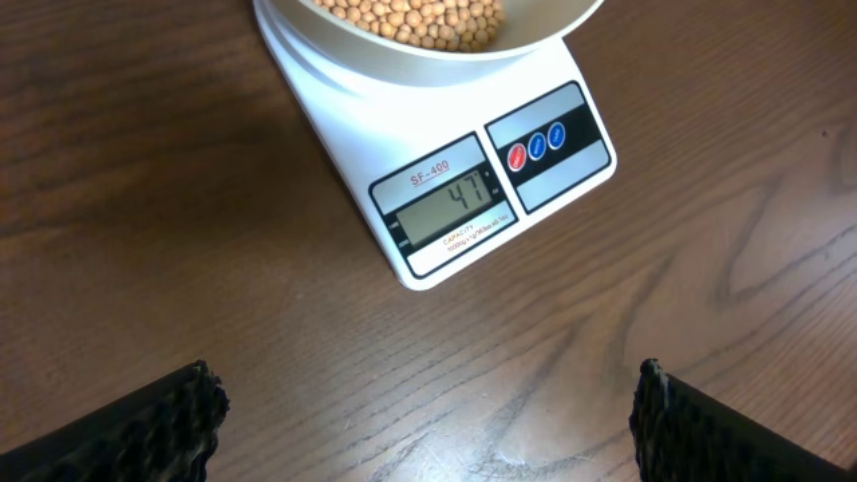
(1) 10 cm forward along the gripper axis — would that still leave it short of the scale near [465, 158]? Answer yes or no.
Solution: Yes
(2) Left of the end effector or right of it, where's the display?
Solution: Right
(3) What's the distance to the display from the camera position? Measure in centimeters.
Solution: 23.1 cm
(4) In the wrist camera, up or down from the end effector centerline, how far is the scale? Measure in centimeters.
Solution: Up by 1.0 cm
